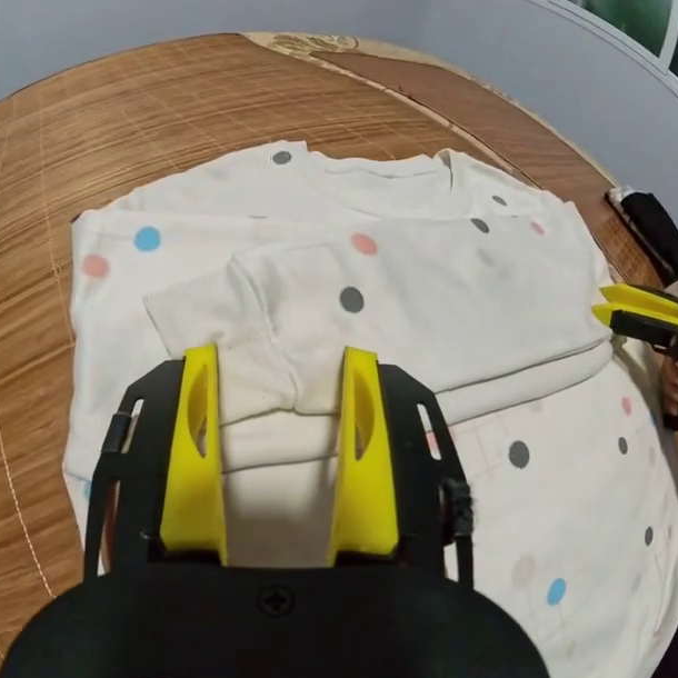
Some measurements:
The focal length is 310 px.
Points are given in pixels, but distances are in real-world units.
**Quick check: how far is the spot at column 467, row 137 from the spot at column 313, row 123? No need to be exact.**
~35 cm

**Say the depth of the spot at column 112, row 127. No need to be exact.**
~37 cm

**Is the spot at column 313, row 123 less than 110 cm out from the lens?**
Yes

